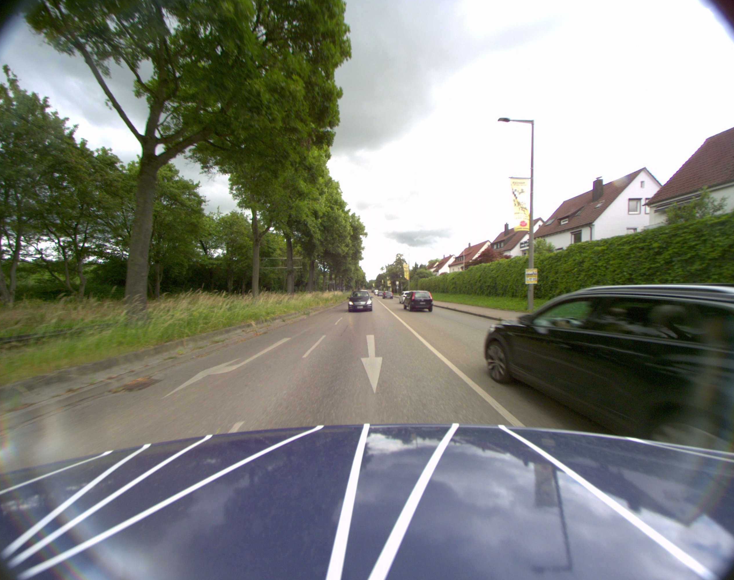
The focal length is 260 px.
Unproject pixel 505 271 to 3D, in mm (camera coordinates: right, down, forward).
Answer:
(11287, -1511, 21429)

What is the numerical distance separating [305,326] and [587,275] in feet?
46.8

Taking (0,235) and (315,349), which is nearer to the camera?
(315,349)

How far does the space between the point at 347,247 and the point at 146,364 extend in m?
24.4

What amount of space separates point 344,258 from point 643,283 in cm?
2411

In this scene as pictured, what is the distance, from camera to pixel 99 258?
80.4ft

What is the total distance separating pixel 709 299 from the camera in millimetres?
8465

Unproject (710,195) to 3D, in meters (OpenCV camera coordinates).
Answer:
(22.57, -6.16, 17.33)

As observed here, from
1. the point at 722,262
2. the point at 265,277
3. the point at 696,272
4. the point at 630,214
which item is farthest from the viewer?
the point at 265,277

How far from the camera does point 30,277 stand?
59.5 ft

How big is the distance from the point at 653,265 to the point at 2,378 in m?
18.1

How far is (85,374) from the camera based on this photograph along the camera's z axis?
4576 millimetres

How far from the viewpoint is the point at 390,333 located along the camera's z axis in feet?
32.4

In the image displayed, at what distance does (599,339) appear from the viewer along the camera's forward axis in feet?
8.36

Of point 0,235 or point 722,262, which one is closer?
point 722,262

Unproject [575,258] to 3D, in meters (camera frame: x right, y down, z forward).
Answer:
(11.24, -1.67, 14.15)

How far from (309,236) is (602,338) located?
2300 centimetres

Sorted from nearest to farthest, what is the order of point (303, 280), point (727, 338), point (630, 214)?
point (727, 338)
point (630, 214)
point (303, 280)

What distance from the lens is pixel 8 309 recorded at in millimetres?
13941

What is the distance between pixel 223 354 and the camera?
741 cm

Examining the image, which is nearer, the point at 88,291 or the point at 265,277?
the point at 88,291

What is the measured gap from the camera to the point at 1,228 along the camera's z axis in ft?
45.0

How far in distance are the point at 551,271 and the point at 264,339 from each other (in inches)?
660
